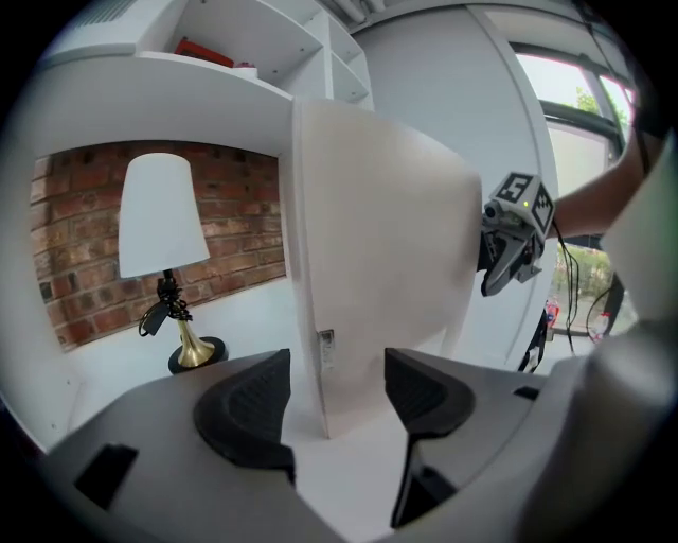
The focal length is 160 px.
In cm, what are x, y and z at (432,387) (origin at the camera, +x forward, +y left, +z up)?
(4.6, -3.4, -4.2)

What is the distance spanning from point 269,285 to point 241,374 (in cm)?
48.8

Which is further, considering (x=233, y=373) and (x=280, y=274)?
(x=280, y=274)

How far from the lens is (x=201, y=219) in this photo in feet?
1.21

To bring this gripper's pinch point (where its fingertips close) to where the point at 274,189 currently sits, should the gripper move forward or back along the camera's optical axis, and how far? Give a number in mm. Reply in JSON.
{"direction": "forward", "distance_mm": 440}

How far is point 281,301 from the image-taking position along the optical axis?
21.38 inches

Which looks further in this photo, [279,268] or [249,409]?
[279,268]

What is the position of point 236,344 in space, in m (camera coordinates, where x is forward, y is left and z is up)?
(0.323, 0.239, -0.172)

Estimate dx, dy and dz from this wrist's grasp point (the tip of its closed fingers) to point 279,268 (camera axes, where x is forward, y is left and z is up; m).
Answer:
(0.509, 0.243, 0.063)

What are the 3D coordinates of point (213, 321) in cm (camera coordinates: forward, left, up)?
(36.1, 33.8, -13.7)

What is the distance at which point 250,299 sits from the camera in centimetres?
45.2

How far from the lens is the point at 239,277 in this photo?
49.1cm

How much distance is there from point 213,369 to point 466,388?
0.10m

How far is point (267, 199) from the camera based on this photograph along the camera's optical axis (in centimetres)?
53.3

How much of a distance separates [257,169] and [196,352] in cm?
57.5

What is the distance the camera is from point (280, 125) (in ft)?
0.96

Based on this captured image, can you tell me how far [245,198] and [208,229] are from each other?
0.521 feet

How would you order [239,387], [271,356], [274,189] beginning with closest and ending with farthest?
[239,387] < [271,356] < [274,189]

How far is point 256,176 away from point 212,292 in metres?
0.41

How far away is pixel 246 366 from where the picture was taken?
62mm

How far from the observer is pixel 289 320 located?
433 millimetres

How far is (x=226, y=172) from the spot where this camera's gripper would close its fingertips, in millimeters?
583

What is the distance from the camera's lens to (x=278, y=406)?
7.1cm

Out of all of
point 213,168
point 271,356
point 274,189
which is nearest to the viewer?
point 271,356

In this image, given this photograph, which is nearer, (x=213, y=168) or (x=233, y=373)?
(x=233, y=373)

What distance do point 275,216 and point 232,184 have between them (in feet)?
0.64
